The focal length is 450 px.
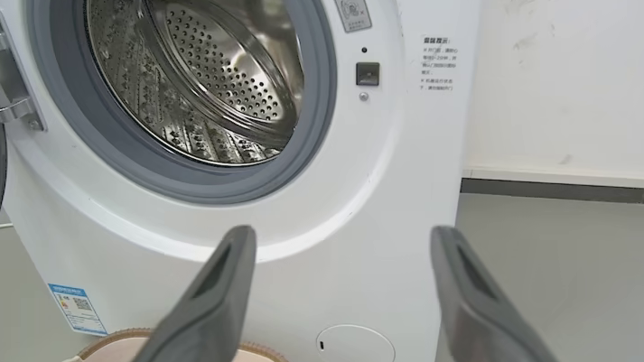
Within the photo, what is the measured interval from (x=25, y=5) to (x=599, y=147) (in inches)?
42.35

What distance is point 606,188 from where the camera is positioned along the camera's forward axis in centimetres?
103.1

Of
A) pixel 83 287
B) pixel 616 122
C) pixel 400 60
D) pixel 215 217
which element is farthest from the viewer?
pixel 616 122

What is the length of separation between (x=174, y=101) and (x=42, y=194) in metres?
0.323

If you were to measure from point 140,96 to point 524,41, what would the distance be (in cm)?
75.8

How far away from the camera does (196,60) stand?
88.5 cm

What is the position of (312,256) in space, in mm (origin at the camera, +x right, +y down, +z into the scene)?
(-13, 94, 548)

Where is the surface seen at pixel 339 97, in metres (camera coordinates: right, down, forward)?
(0.017, -0.084, 0.458)

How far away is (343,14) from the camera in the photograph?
416 mm

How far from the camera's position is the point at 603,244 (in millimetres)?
928

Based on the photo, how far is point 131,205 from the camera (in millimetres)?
595

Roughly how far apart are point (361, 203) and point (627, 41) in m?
0.756

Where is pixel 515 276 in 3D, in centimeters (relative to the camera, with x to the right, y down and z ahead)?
(38.3, 19.0, 86.3)

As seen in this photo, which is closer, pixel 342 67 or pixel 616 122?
pixel 342 67

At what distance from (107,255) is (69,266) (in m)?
0.086

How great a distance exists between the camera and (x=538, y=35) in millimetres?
914

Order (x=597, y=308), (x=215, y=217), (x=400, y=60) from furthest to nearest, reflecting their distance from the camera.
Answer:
(x=597, y=308) > (x=215, y=217) > (x=400, y=60)

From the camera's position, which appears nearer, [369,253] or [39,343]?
[369,253]

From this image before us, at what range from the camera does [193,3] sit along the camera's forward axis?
833 millimetres

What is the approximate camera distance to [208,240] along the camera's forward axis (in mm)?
593

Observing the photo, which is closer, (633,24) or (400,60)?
(400,60)

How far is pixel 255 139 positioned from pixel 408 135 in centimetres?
48.7

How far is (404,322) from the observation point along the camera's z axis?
57.6 cm
